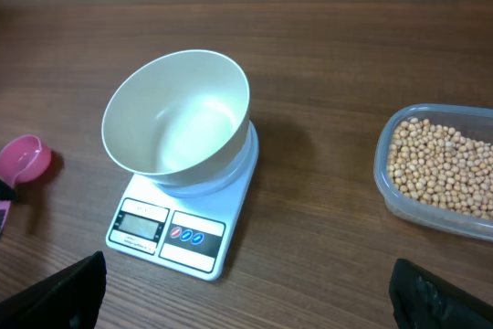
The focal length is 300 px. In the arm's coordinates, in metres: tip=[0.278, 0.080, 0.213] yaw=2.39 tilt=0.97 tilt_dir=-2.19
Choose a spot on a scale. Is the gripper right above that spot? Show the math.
Scale: pixel (173, 222)
Spot straight below the gripper: (292, 315)
Error right in the picture ≈ -0.128 m
Error up in the picture ≈ 0.095 m
Picture right, in the arm's axes = (cos(yaw), sin(yaw)) = (cos(2.39), sin(2.39)) = (-0.731, 0.683)
Picture up, in the arm's axes = (-sin(yaw), cos(yaw)) = (-0.683, -0.731)
Move = error right * picture right + error up * picture up = -0.128 * (-0.731, 0.683) + 0.095 * (-0.683, -0.731) = (0.029, -0.157) m
Goal = tip + move = (0.278, 0.080) + (0.029, -0.157) = (0.307, -0.077) m
Length of the move = sqrt(0.029^2 + (-0.157)^2) = 0.160 m
Lined up (within 0.02 m)? 0.160 >= 0.02, so no
